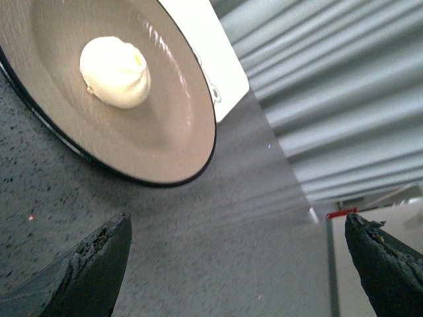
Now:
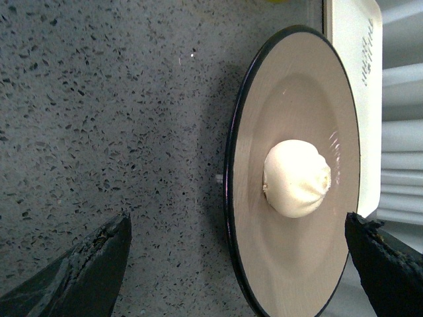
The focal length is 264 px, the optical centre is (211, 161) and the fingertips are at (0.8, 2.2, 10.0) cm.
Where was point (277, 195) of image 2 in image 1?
[103, 90]
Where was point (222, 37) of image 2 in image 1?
out of view
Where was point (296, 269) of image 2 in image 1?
[168, 148]
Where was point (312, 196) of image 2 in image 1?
[134, 76]
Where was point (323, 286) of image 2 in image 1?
[201, 151]
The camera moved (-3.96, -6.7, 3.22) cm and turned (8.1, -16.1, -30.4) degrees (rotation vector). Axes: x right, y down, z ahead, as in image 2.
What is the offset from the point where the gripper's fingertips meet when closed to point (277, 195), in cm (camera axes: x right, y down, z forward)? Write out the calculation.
Same point in image 1: (103, 90)
Lens distortion: small
With the camera's turn undone = (103, 90) rotated by (-8.1, 16.1, 30.4) degrees = (218, 108)
Shift in y = 108 − 195 = -87 px
Pixels from centre = 108 − 161 = -53 px
Depth = (focal length × move down − pixels from centre × move ahead) ÷ shift = (264 × (-6.7) − (-53) × 3.22) ÷ (-87) = (-1768.8 − (-170.66)) ÷ (-87) = -1598.14 ÷ (-87) = 18.4 cm
Right of the camera = (x − centre x) × depth ÷ focal length = (277 − 211) × 18.4 ÷ 264 = 4.6 cm
Down from the camera = (y − centre y) × depth ÷ focal length = (195 − 161) × 18.4 ÷ 264 = 2.4 cm
From the fingertips = (right, down, depth) − fingertips = (4.6, 2.4, 18.4) − (0.8, 2.2, 10.0) = (3.8, 0.2, 8.4) cm
Between the fingers? no
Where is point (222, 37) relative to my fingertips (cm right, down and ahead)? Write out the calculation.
Same point in image 1: out of view, so can't triangulate
Depth by eye ≈ 19.4 cm
Right of the camera = (x − centre x) × depth ÷ focal length = (222 − 211) × 19.4 ÷ 264 = 0.8 cm
Down from the camera = (y − centre y) × depth ÷ focal length = (37 − 161) × 19.4 ÷ 264 = -9.1 cm
From the fingertips = (right, down, depth) − fingertips = (0.8, -9.1, 19.4) − (0.8, 2.2, 10.0) = (0.0, -11.3, 9.4) cm
Between the fingers? no
